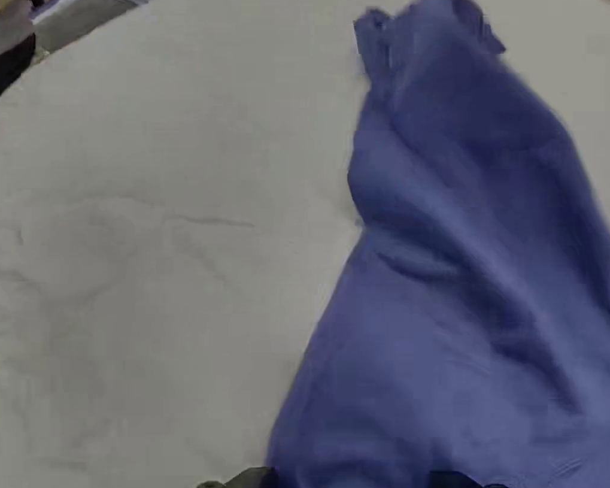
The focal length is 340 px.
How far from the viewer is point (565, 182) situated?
0.127m

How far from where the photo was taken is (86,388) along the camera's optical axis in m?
0.114

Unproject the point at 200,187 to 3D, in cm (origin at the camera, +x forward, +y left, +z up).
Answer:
(15.7, 4.9, 2.8)

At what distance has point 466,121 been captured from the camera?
0.147m

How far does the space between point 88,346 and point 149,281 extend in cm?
3.9

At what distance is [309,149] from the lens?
0.162 m

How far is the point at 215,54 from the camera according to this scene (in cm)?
23.9

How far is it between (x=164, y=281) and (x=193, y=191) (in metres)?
0.046

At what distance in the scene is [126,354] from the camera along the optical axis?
0.387 feet

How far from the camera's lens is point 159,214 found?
0.152 meters

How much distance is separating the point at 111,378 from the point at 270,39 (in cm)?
24.9

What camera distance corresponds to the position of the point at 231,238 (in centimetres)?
13.9

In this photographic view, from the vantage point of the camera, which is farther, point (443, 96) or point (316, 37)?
point (316, 37)

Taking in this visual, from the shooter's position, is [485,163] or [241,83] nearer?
[485,163]

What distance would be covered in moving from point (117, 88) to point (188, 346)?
23.7 cm

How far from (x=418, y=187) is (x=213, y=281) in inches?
3.59

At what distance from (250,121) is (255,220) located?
0.069 m

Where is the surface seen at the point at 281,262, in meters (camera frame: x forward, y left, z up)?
(0.135, 0.009, -0.007)

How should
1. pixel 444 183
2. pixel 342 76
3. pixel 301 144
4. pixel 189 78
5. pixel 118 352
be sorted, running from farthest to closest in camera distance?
pixel 189 78, pixel 342 76, pixel 301 144, pixel 444 183, pixel 118 352

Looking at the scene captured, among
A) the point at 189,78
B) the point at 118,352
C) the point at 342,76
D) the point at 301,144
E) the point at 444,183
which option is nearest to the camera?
the point at 118,352

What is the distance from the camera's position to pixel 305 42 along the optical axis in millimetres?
230

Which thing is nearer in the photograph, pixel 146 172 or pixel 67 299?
pixel 67 299

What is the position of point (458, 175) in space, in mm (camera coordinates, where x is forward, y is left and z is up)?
(145, -68, 34)
